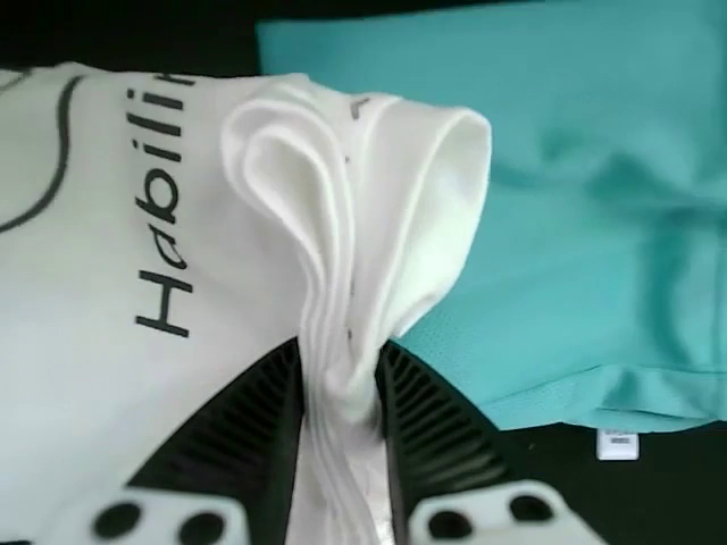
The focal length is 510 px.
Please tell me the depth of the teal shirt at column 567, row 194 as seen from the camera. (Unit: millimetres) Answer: Somewhere near 176 millimetres.
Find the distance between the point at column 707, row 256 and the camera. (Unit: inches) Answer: About 7.0 inches from the camera.
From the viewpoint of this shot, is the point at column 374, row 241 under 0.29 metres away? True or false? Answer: true
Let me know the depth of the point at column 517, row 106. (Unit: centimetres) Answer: The point at column 517, row 106 sits about 17.0 centimetres away.
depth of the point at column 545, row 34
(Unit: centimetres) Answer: It's roughly 16.9 centimetres from the lens.
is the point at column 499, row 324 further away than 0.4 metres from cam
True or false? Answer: false
